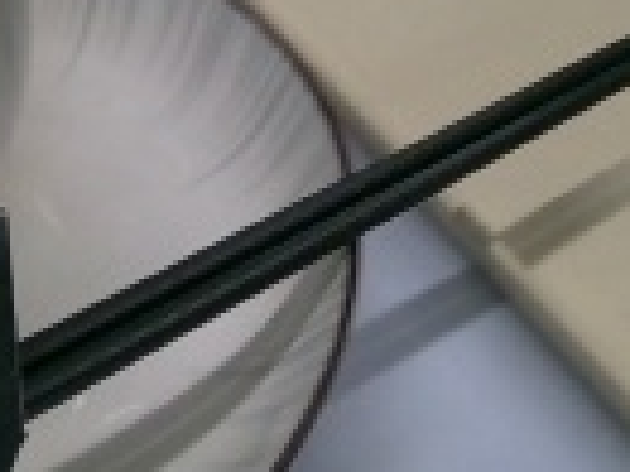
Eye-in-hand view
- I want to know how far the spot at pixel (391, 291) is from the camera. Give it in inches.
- 8.0 inches
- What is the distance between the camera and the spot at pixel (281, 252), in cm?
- 16.1 centimetres
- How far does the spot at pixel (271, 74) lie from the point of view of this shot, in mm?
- 205 millimetres
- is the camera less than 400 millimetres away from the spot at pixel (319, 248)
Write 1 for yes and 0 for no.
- 1
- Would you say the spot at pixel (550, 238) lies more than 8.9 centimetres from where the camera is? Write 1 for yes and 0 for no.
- 1
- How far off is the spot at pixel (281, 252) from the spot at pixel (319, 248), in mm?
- 7 millimetres
